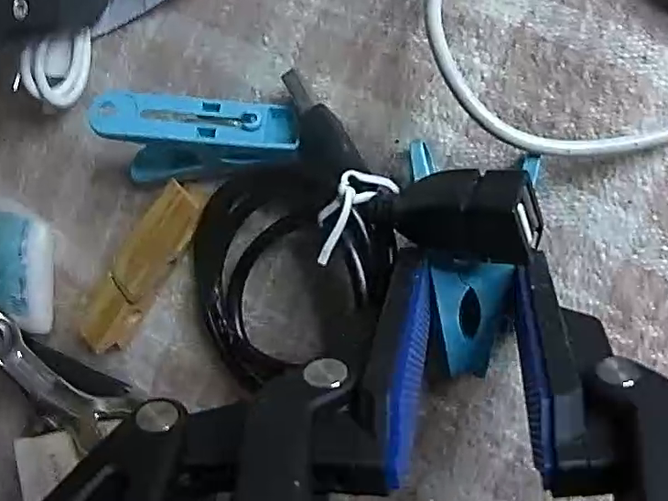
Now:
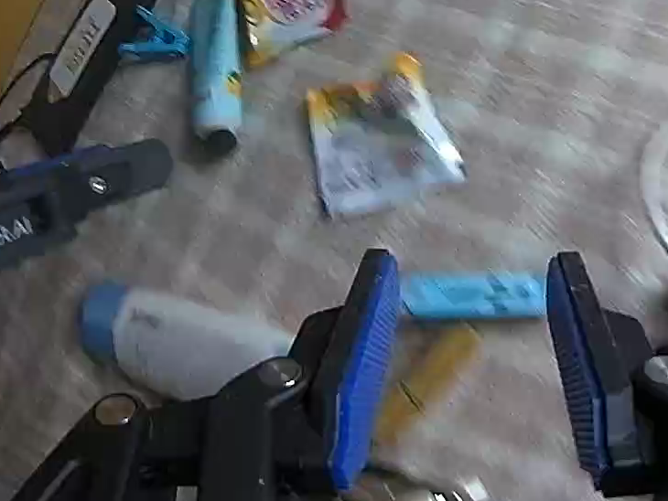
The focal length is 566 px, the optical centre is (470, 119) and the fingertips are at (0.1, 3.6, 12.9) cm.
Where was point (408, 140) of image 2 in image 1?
out of view
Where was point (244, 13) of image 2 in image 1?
out of view
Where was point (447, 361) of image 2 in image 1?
[159, 233]
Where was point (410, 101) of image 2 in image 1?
out of view
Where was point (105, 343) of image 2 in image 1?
out of view
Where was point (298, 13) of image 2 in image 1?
out of view
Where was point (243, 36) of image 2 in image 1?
out of view
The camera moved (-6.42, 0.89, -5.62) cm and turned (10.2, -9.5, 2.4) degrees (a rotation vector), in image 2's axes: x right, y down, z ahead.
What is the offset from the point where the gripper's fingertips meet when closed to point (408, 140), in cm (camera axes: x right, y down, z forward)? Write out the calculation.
Same point in image 1: out of view, so can't triangulate
Depth by eye ≈ 23.2 cm
Right of the camera = (x − centre x) × depth ÷ focal length = (408 − 470) × 23.2 ÷ 566 = -2.5 cm
Down from the camera = (y − centre y) × depth ÷ focal length = (140 − 119) × 23.2 ÷ 566 = 0.9 cm
From the fingertips = (right, down, depth) − fingertips = (-2.5, 0.9, 23.2) − (0.1, 3.6, 12.9) = (-2.6, -2.7, 10.3) cm
Between the fingers? no
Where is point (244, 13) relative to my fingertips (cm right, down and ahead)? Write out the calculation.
Same point in image 1: out of view, so can't triangulate
Depth by eye ≈ 27.1 cm
Right of the camera ≈ -11.6 cm
Down from the camera ≈ -5.5 cm
From the fingertips = (right, down, depth) − fingertips = (-11.6, -5.5, 27.1) − (0.1, 3.6, 12.9) = (-11.7, -9.1, 14.2) cm
Between the fingers? no
